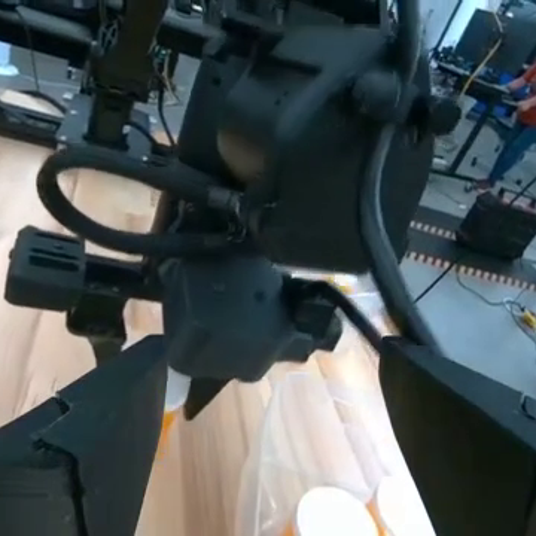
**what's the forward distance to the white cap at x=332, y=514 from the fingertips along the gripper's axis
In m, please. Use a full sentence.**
In the pointing direction, the distance still to close between the jaws and the white cap at x=332, y=514 is 0.107 m.

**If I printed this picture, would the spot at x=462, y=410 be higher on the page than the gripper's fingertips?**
No.

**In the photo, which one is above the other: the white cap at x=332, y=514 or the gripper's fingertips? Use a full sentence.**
In the photo, the gripper's fingertips are above the white cap at x=332, y=514.

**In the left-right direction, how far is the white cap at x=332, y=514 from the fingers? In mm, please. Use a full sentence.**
Centering the tool tip on the white cap at x=332, y=514 calls for a sideways translation of 43 mm right.

